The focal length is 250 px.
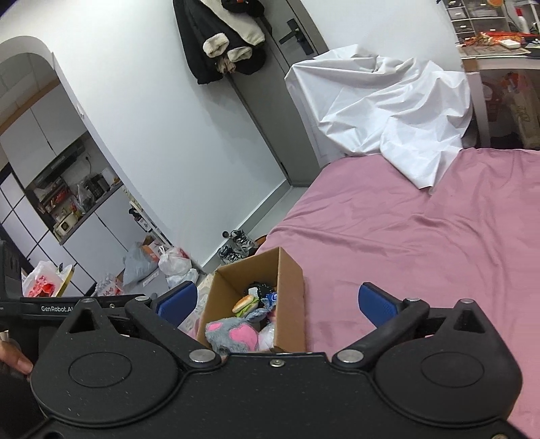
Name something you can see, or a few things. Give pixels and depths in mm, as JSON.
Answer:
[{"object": "grey plush", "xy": [233, 334], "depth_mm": 357}]

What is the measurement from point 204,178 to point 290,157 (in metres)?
0.62

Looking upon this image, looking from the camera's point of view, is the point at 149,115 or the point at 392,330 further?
the point at 149,115

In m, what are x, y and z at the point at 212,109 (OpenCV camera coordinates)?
(-0.405, -0.715, 1.448)

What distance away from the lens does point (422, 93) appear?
60.4 cm

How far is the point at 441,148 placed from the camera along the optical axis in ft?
1.78

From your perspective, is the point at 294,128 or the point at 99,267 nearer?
the point at 294,128

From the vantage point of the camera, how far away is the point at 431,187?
0.45 meters

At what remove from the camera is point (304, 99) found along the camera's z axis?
0.78 m

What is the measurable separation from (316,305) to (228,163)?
132.6cm

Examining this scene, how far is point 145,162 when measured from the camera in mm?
1232

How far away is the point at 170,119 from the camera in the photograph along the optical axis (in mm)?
1283

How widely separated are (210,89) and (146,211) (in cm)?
86.1

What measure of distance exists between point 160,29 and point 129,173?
92.4 cm

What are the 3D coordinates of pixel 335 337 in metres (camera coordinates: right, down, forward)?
(0.089, 0.172, 0.344)

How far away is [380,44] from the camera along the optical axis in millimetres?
793

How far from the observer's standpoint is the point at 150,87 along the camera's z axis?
3.783 ft

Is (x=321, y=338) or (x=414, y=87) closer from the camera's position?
(x=321, y=338)
